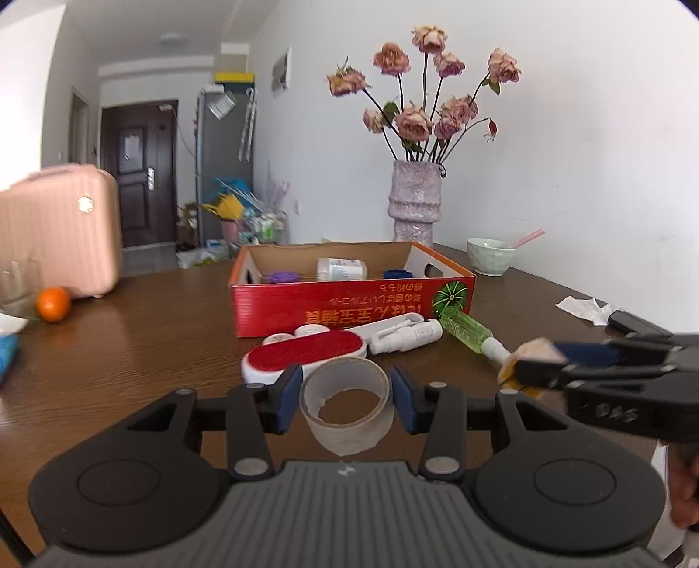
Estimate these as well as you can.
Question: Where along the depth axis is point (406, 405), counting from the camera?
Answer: 112 mm

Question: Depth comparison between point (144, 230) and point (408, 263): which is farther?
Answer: point (144, 230)

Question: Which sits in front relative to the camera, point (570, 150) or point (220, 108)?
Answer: point (570, 150)

